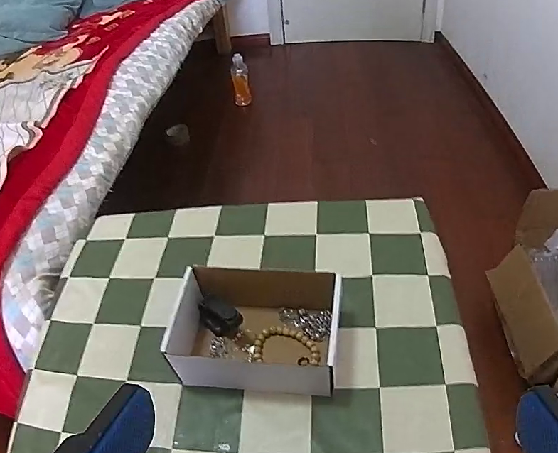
the depth at the point at [505, 118]? Tell me briefly. About 5.0ft from the camera.
What's the depth of the point at [534, 141] in this frame? Tell me briefly. Roughly 4.2ft from the viewpoint.
Distance of the point at [173, 166] from the lens? Tell me briefly. I'd estimate 5.3ft.
Work out how far the point at [539, 241] is from the camera's viewpoint. Tell me briefly. About 3.1ft.
what is distance of the point at [244, 435] to the camera
Tell me briefly. Roughly 1.4ft.
Does the point at [345, 230] sit beyond the 5ft mark from the camera? Reply YES or NO. NO
How distant is the point at [173, 166] from the point at [345, 230]? Tell me briefly. Straight line: 3.6ft.
Estimate the real-world distance between the point at [505, 118] and the point at [534, 141]. Tell me briefly. 0.9ft
